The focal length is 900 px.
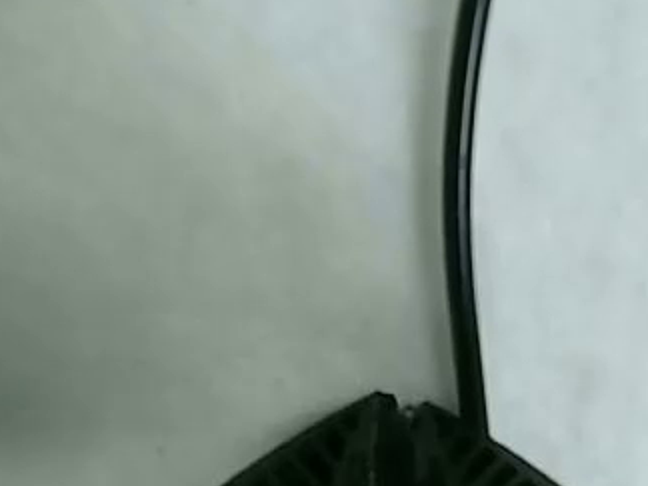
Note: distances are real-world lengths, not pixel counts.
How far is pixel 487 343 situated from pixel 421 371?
10 millimetres

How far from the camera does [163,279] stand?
12.7 centimetres

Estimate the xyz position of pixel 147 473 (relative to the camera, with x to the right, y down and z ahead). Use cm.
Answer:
(-2.6, 3.4, 13.5)

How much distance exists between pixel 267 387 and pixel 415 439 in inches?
0.89

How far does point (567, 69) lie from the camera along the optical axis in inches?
4.56

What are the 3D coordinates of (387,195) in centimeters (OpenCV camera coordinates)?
(0.8, -0.6, 12.0)

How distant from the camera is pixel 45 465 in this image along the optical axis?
138mm

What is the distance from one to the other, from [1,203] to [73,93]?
18 mm

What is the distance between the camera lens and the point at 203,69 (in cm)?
11.6

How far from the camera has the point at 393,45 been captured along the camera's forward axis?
11.4 centimetres

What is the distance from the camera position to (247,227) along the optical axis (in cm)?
12.4

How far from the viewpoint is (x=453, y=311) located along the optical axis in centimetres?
12.3

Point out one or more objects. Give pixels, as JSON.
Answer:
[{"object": "black cable", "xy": [461, 135]}]

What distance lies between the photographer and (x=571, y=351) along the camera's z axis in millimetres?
128
